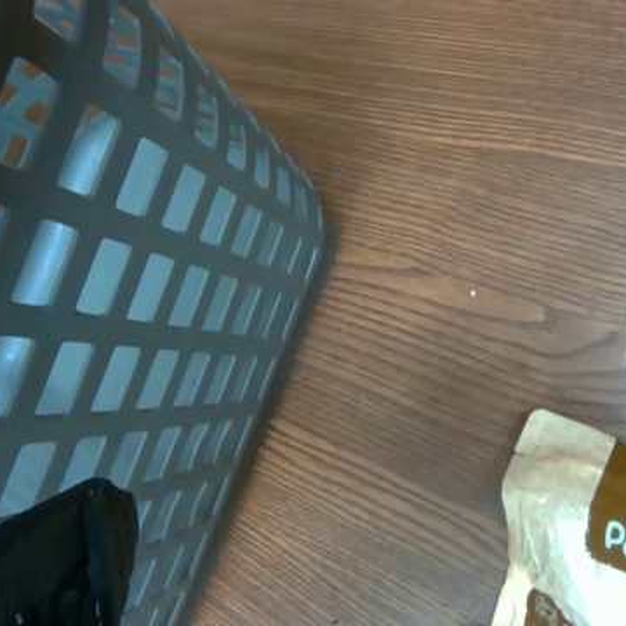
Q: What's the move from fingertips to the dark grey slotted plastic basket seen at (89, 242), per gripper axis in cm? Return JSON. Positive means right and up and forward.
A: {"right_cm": -9.6, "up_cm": 1.5, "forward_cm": 9.7}
